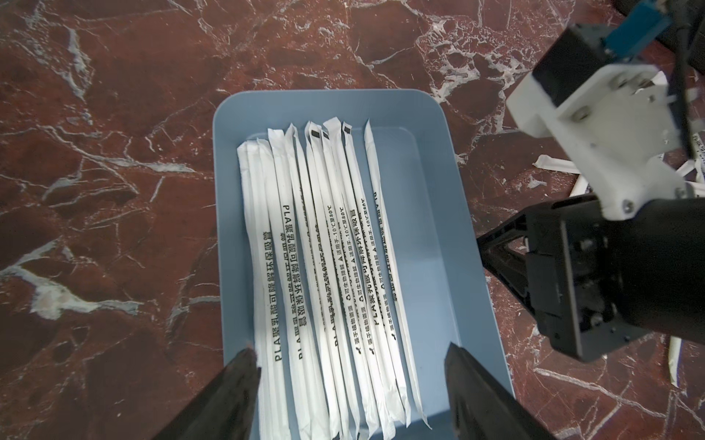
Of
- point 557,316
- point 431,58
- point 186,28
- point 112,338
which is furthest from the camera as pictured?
point 431,58

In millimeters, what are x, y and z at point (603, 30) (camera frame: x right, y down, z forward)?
(115, -81, 113)

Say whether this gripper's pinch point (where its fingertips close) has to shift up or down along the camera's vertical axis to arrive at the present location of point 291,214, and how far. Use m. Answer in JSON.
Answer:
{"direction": "up", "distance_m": 0.054}

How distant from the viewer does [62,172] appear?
0.19m

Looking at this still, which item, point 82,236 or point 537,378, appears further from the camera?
point 537,378

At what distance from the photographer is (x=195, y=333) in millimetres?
179

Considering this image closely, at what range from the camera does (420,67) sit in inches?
10.71

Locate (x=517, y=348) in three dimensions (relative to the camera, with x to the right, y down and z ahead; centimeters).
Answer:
(14.7, 10.8, 21.9)

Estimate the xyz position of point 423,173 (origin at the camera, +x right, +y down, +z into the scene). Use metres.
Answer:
(0.069, -0.041, 0.240)

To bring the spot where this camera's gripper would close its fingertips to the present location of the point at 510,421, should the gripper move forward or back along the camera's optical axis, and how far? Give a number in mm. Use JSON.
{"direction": "back", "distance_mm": 36}

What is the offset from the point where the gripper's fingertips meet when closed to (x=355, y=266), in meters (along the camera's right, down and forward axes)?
(0.003, -0.014, 0.107)

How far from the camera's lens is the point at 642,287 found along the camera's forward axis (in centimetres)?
10.9

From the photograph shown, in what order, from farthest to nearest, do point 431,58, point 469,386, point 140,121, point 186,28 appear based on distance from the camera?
point 431,58, point 186,28, point 140,121, point 469,386

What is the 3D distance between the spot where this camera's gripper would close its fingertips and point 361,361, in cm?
10.4

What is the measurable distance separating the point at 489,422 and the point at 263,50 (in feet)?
0.97

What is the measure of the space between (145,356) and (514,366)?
29.0 centimetres

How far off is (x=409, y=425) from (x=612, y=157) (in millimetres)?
203

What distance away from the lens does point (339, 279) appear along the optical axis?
0.20 m

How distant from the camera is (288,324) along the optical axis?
0.18 meters

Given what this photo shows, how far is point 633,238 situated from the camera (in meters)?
0.11

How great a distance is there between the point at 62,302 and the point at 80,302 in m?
0.01

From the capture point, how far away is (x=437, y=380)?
0.20 metres

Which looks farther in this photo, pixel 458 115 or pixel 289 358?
pixel 458 115

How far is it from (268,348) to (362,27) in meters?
0.31

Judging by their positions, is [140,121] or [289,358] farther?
[140,121]

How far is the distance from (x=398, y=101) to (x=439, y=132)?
0.148 feet

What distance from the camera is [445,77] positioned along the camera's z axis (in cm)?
27.5
